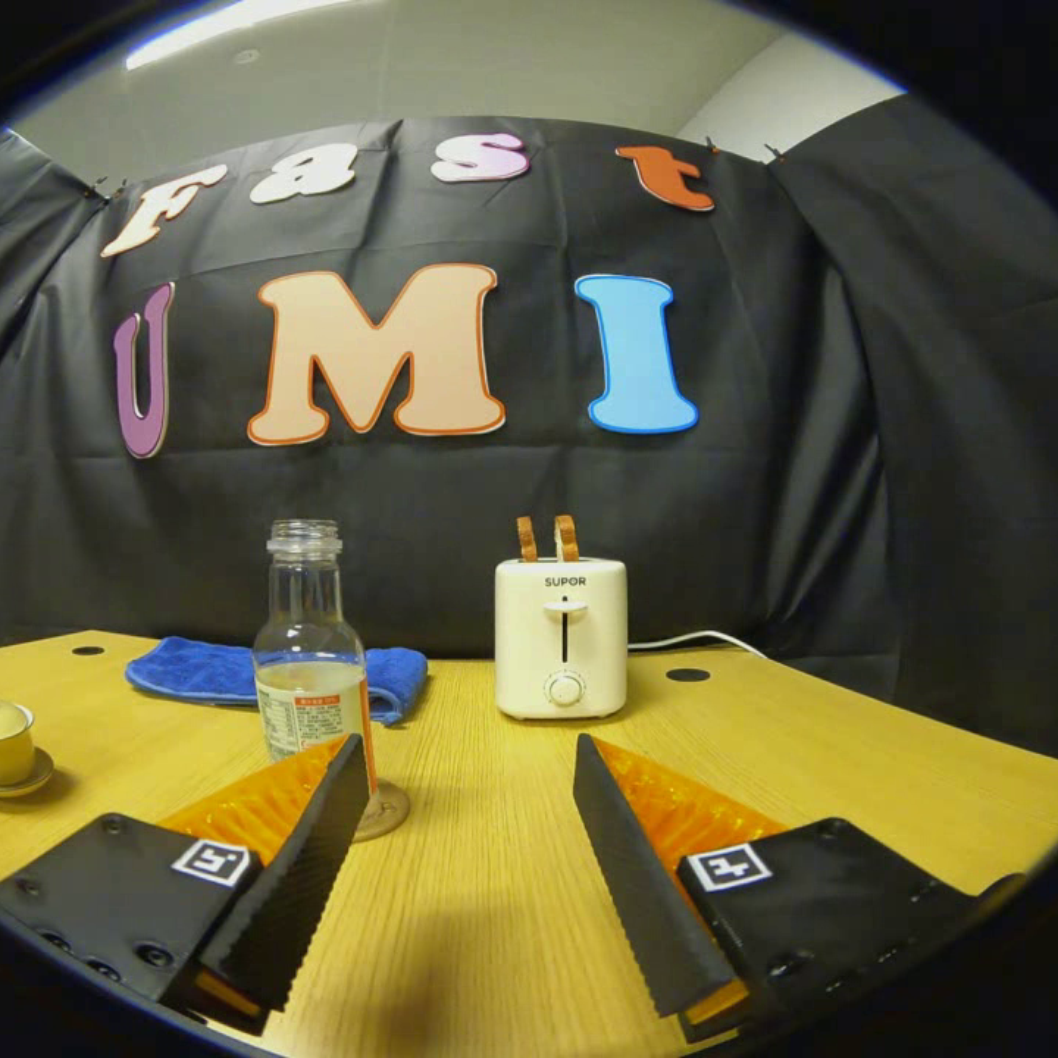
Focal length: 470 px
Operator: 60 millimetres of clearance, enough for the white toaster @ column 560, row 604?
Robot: Nope
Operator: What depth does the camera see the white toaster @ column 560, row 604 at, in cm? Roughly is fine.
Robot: 39
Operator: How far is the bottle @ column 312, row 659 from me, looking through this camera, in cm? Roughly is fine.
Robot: 20
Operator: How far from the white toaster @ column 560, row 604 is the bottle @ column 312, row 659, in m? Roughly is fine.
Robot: 0.23
